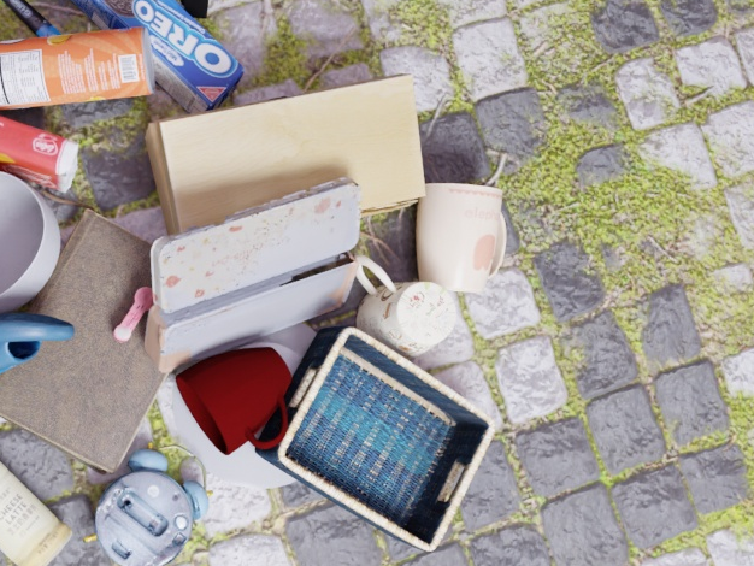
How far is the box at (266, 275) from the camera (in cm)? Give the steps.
Endpoints: (148, 314), (358, 242)
Real size ≈ 20.2 cm
Size in pixels = √((358 − 148)² + (314 − 242)²) = 222 px
Focal length ≈ 1110 px
Depth = focal length × real size ÷ size in pixels = 1110 × 20.2 ÷ 222 = 101.0 cm
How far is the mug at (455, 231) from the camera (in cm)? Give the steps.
Endpoints: (462, 183), (462, 293)
Real size ≈ 11.0 cm
Size in pixels = 293 − 183 = 110 px
Depth = focal length × real size ÷ size in pixels = 1110 × 11.0 ÷ 110 = 111.0 cm
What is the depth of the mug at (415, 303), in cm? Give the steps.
Endpoints: (356, 276), (459, 316)
Real size ≈ 10.8 cm
Size in pixels = √((459 − 356)² + (316 − 276)²) = 110 px
Depth = focal length × real size ÷ size in pixels = 1110 × 10.8 ÷ 110 = 109.0 cm
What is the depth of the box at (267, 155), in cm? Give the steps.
Endpoints: (156, 188), (421, 137)
Real size ≈ 25.8 cm
Size in pixels = √((421 − 156)² + (188 − 137)²) = 270 px
Depth = focal length × real size ÷ size in pixels = 1110 × 25.8 ÷ 270 = 106.1 cm
